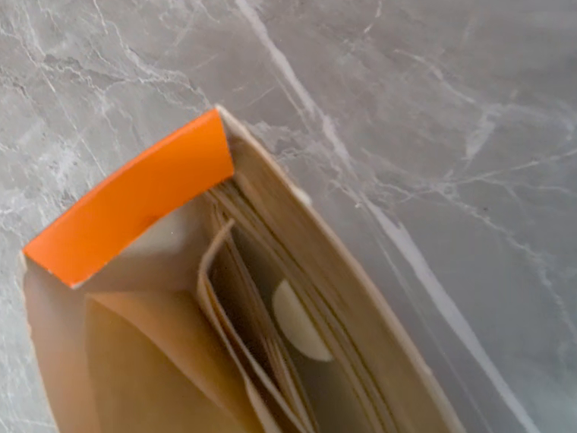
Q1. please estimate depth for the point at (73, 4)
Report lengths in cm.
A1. 27.6

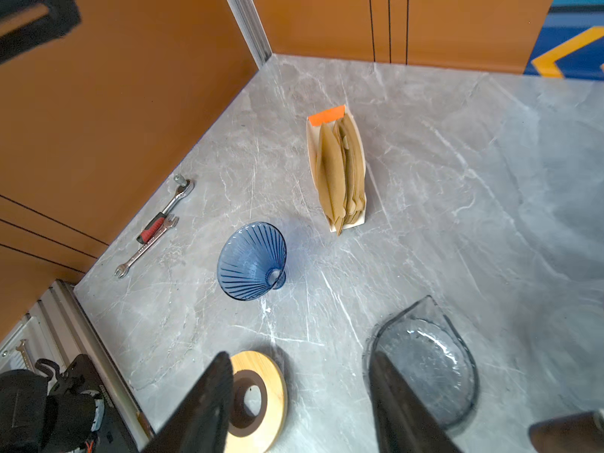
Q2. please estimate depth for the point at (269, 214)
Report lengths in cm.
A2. 44.4

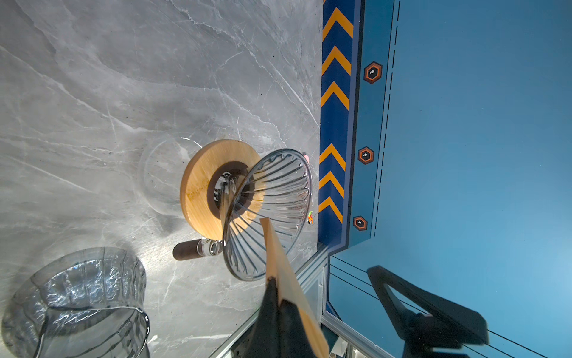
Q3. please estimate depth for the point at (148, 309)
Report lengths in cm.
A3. 28.8

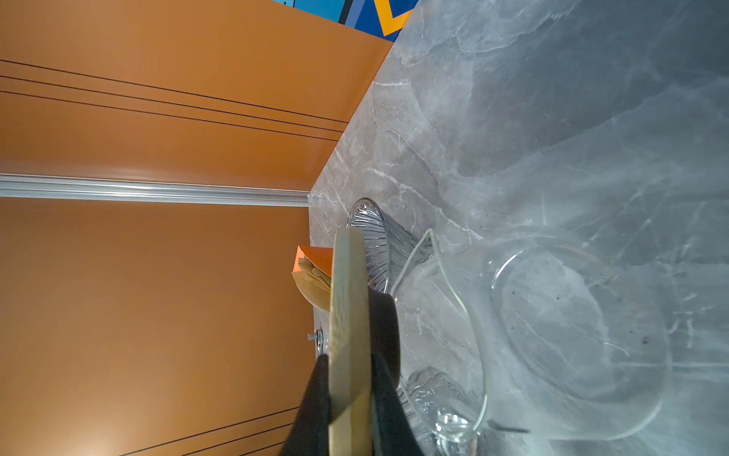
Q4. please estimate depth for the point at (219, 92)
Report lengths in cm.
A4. 47.0

